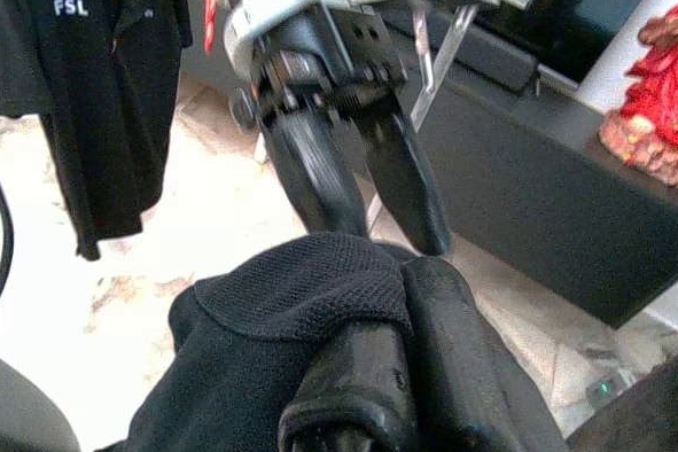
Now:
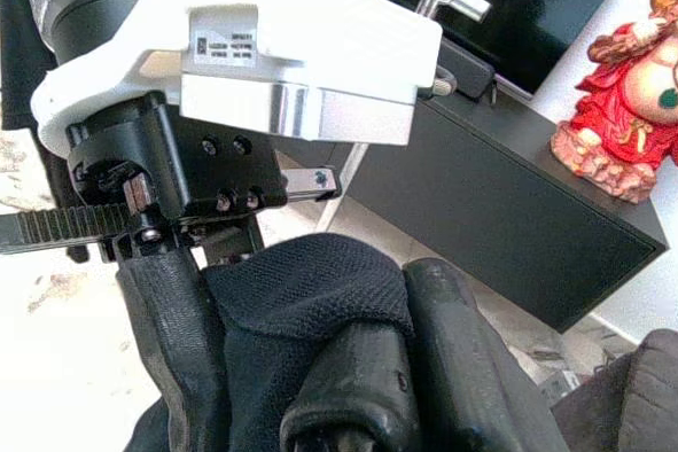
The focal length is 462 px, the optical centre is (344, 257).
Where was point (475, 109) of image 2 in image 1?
[518, 102]
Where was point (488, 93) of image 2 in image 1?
[530, 86]
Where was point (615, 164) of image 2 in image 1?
[670, 152]
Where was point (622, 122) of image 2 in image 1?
[677, 107]
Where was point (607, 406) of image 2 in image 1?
[669, 402]
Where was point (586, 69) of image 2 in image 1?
[636, 55]
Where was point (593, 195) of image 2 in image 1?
[648, 185]
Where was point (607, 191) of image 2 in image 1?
[662, 180]
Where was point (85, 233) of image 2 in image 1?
moved
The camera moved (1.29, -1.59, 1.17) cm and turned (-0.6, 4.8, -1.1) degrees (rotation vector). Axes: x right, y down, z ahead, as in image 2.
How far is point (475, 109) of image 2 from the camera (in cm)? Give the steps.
Same point in image 1: (518, 102)
Lens distortion: small
Corrected for the turn = (518, 102) rotated by (0.6, -4.8, 1.1) degrees = (478, 104)
Shift in y = 104 - 109 = -5 px, too small to triangulate
Depth by eye ≈ 106.5 cm
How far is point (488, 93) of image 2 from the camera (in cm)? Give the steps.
Same point in image 1: (530, 86)
Lens distortion: small
Corrected for the turn = (530, 86) rotated by (0.6, -4.8, 1.1) degrees = (490, 89)
Shift in y = 89 - 93 = -4 px, too small to triangulate
Depth by eye ≈ 116.2 cm
